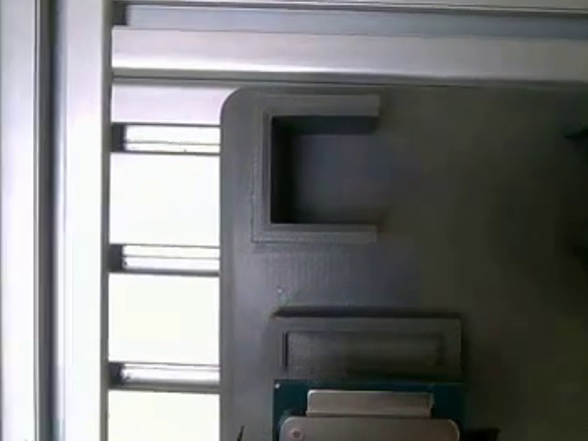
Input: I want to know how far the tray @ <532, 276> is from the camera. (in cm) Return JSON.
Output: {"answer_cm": 21}
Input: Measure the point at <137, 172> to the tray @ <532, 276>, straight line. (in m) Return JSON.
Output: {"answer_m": 0.13}
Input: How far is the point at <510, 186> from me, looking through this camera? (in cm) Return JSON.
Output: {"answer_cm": 21}
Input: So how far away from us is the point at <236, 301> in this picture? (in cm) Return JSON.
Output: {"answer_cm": 21}
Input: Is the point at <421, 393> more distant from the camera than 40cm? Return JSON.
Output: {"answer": false}
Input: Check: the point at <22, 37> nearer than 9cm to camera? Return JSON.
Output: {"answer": false}
